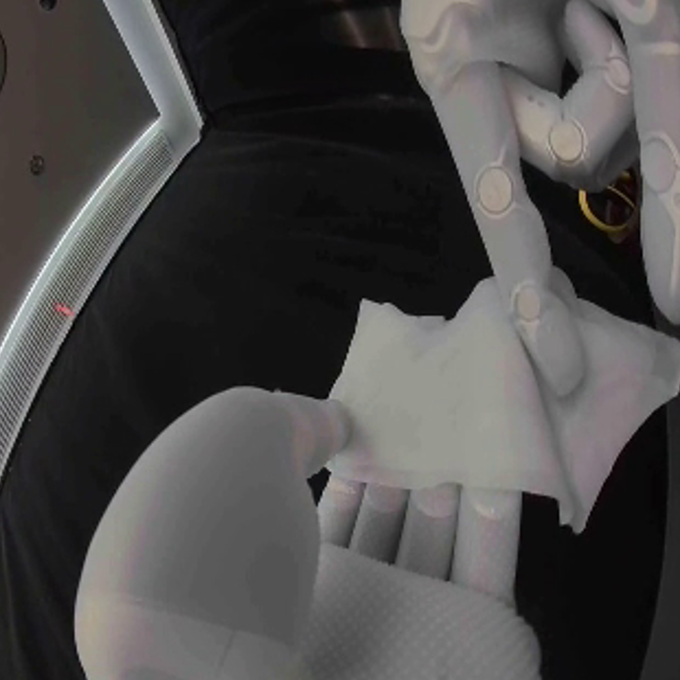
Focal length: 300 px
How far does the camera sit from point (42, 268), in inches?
29.5 in
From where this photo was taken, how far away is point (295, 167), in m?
1.043 m
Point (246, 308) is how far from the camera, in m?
0.788 m
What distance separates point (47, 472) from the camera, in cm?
61.1 cm
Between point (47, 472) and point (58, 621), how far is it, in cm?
39.8 cm
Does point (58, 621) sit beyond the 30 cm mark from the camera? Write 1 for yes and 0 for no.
1
